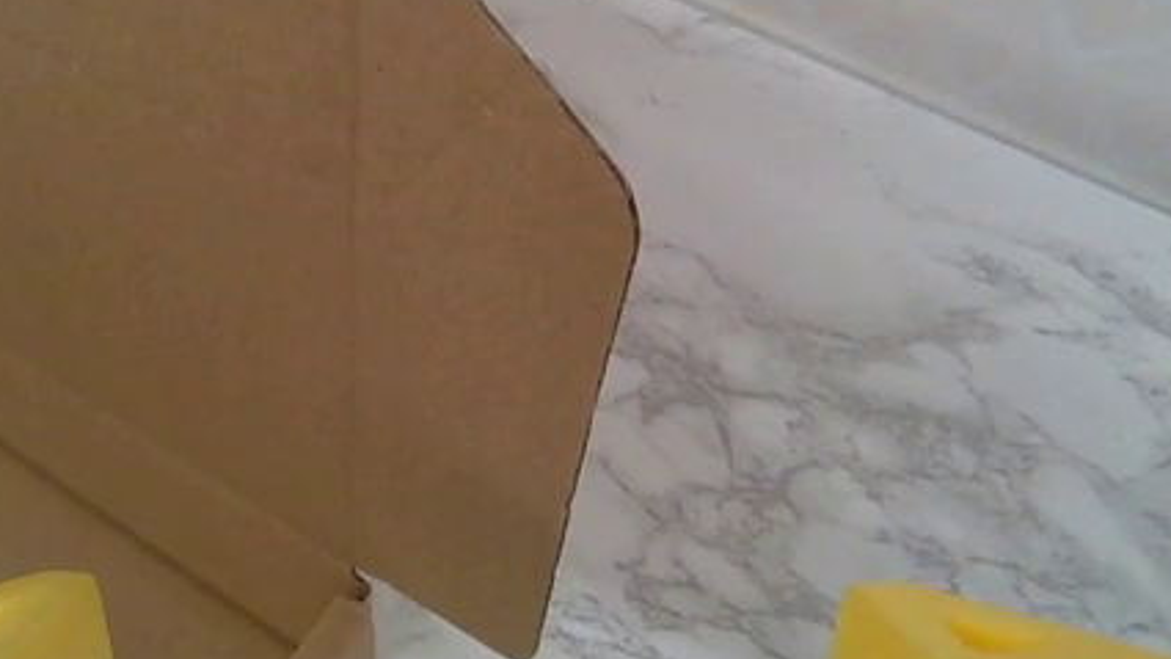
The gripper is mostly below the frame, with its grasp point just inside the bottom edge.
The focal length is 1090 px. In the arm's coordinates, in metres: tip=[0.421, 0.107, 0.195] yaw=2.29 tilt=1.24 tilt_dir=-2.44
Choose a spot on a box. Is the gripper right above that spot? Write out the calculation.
Box: pixel (89, 202)
Going straight down, the gripper lands: below the image
Offset right in the image ≈ -0.069 m
Offset up in the image ≈ 0.105 m
Image right, in the arm's axes = (cos(yaw), sin(yaw)) = (cos(2.29), sin(2.29)) = (-0.659, 0.752)
Image up, in the arm's axes = (-sin(yaw), cos(yaw)) = (-0.752, -0.659)
Move = offset right × image right + offset up × image up = -0.069 × (-0.659, 0.752) + 0.105 × (-0.752, -0.659) = (-0.033, -0.121) m
Goal = tip + move = (0.421, 0.107) + (-0.033, -0.121) = (0.388, -0.014) m
Length of the move = √((-0.033)² + (-0.121)²) = 0.125 m
Lined up (within 0.02 m)? 0.125 ≥ 0.02, so no
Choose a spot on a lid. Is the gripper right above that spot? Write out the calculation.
Lid: pixel (45, 45)
Going straight down, the gripper lands: below the image
Offset right in the image ≈ -0.071 m
Offset up in the image ≈ 0.109 m
Image right, in the arm's axes = (cos(yaw), sin(yaw)) = (cos(2.29), sin(2.29)) = (-0.659, 0.752)
Image up, in the arm's axes = (-sin(yaw), cos(yaw)) = (-0.752, -0.659)
Move = offset right × image right + offset up × image up = -0.071 × (-0.659, 0.752) + 0.109 × (-0.752, -0.659) = (-0.035, -0.125) m
Goal = tip + move = (0.421, 0.107) + (-0.035, -0.125) = (0.386, -0.018) m
Length of the move = √((-0.035)² + (-0.125)²) = 0.130 m
Lined up (within 0.02 m)? 0.130 ≥ 0.02, so no
